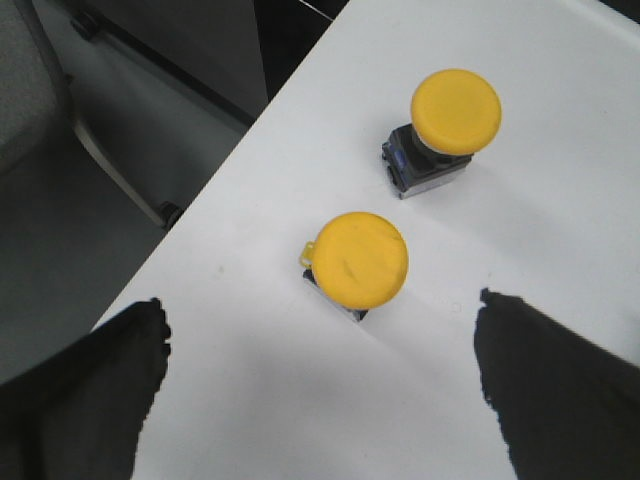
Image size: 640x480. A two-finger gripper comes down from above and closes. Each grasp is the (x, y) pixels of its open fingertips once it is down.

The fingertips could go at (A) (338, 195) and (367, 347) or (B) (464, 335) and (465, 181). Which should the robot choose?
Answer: A

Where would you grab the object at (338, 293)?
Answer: [[297, 231], [411, 308]]

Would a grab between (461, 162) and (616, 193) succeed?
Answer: No

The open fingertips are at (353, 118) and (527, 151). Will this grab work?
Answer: Yes

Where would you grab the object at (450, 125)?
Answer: [[385, 104], [494, 171]]

